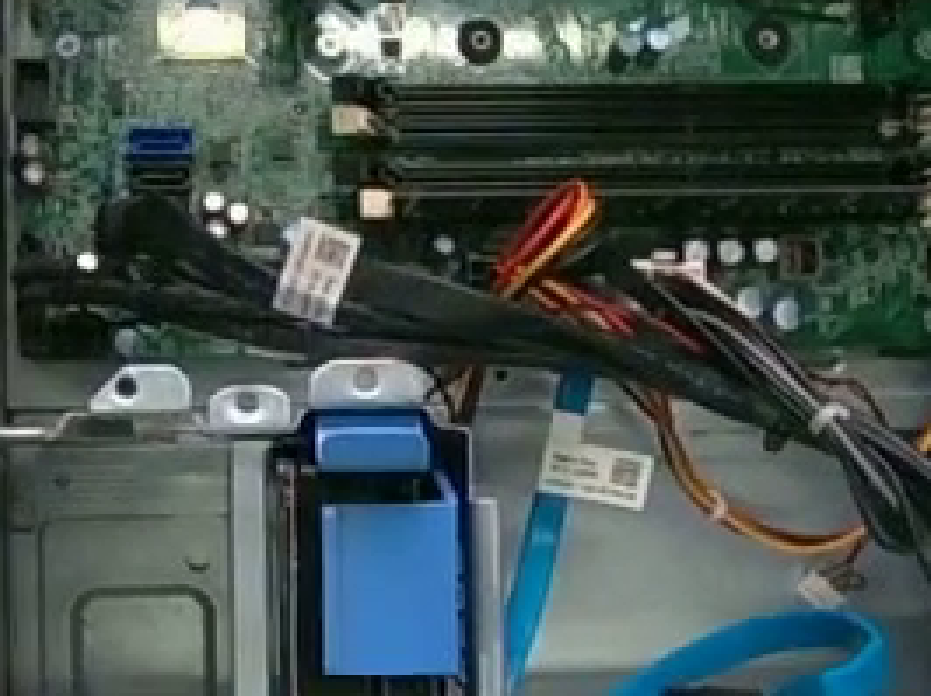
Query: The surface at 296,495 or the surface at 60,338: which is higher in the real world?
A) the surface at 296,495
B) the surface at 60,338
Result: A
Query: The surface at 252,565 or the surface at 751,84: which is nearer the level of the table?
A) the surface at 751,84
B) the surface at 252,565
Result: A
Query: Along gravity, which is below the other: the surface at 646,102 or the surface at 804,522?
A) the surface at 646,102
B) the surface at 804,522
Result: B
